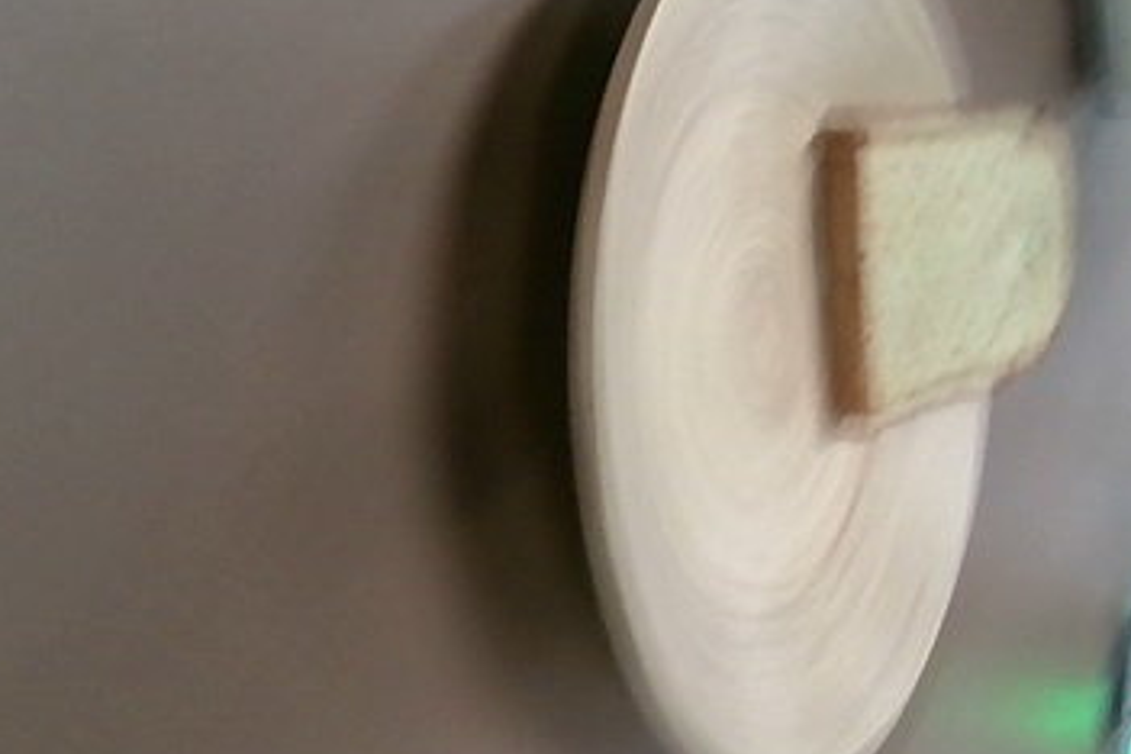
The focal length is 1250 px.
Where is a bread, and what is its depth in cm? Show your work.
Position in the image: (952, 207)
Opposite edges: (942, 114), (955, 398)
Size in pixels = √((955 - 942)² + (398 - 114)²) = 284 px
Real size ≈ 11.2 cm
Depth = focal length · real size / size in pixels = 1250 · 11.2 / 284 = 49.3 cm
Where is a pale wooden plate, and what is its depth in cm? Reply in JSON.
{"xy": [771, 546], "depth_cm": 43.5}
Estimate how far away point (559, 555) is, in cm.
36.8
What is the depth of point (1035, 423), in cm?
78.3
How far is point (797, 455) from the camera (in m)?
0.45
